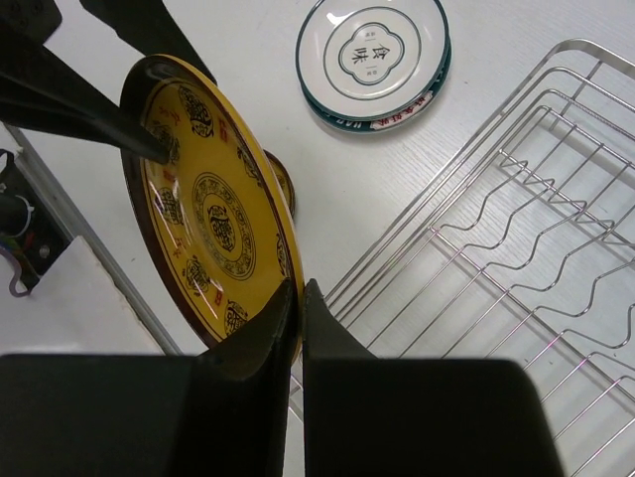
Would the point at column 322, row 319 be more than 22 centimeters from the camera in this shot? Answer: nope
Need the closer of the point at column 151, row 318 and the point at column 525, row 108 to the camera. Answer in a sentence. Answer: The point at column 525, row 108 sits closer.
Roughly how far is the point at column 151, row 318 from the point at column 251, row 225 in the actual scene in centimetres? Round it. Tell me briefly. Answer: Looks like 42 centimeters.
For the point at column 594, row 236 and the point at column 244, row 243, whose distance to the camera is larger? Tell me briefly. Answer: The point at column 594, row 236, by depth.
Compared with the point at column 583, row 244, is the point at column 251, row 225 closer to the camera? Answer: yep
Based on this photo, what's the distance between the point at column 322, row 319 and the point at column 244, row 243 in centimetres? Round it. Tell me briefly. Answer: Somewhere around 9 centimeters.
Distance from the point at column 583, row 244 to the point at column 525, row 108 in centimetres? Round it. Tell me briefly. Answer: Looks like 16 centimeters.
